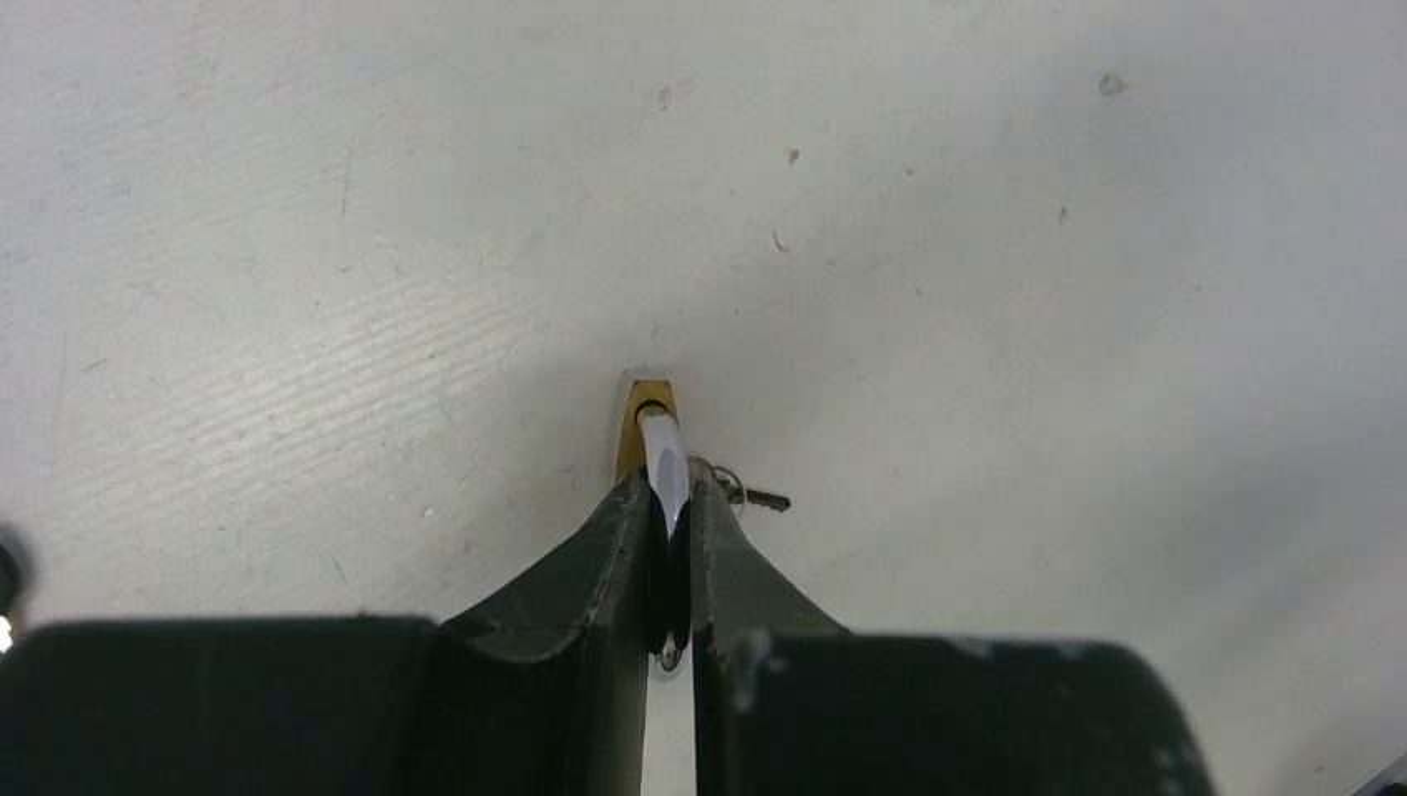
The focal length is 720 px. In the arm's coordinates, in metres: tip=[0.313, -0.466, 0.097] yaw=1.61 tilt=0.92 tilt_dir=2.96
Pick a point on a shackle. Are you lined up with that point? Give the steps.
Shackle: pixel (664, 456)
Spot straight below the gripper: (617, 461)
Gap right in the image ≈ -0.005 m (measured in the arm's xy plane; from this camera angle, the point appears right of the landing spot)
Gap up in the image ≈ 0.007 m
Image right, in the arm's axes = (cos(yaw), sin(yaw)) = (cos(1.61), sin(1.61)) = (-0.039, 0.999)
Image up, in the arm's axes = (-sin(yaw), cos(yaw)) = (-0.999, -0.039)
Move = gap right × image right + gap up × image up = -0.005 × (-0.039, 0.999) + 0.007 × (-0.999, -0.039) = (-0.007, -0.005) m
Target = tip + move = (0.313, -0.466) + (-0.007, -0.005) = (0.306, -0.471) m
Distance to move = √((-0.007)² + (-0.005)²) = 0.009 m
Lined up (within 0.02 m)? 0.009 < 0.02, so yes
